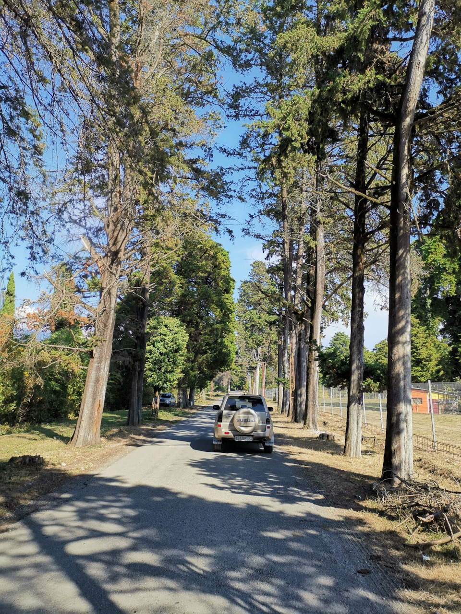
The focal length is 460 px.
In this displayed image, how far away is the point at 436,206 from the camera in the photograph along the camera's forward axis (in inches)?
388

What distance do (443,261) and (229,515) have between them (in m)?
52.2

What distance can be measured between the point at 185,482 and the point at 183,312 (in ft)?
90.8

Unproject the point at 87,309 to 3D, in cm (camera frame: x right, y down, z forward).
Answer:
(-434, 8, 1389)

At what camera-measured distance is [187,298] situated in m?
35.4

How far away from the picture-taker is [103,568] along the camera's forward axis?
14.3 ft

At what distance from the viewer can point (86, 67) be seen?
7.05 m

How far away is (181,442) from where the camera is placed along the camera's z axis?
15102 millimetres

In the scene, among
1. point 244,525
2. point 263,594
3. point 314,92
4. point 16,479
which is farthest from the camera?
point 314,92

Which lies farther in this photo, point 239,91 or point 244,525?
point 239,91

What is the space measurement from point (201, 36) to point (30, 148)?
9309mm

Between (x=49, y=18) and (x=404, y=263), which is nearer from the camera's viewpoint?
(x=49, y=18)

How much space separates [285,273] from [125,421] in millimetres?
11988

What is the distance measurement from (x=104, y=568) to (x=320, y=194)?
12416 mm

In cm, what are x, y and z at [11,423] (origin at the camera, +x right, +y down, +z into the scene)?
(-1110, 590, 2312)

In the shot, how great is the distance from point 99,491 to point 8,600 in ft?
13.3

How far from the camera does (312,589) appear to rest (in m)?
4.07

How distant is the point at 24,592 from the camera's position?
3834mm

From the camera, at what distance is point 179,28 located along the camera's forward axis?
14719 millimetres

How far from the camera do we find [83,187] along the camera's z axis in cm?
852

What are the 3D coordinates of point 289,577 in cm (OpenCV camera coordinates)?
(55, 255, 430)

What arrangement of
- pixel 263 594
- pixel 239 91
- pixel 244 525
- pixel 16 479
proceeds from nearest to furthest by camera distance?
pixel 263 594 < pixel 244 525 < pixel 16 479 < pixel 239 91

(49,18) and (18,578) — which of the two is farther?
(49,18)
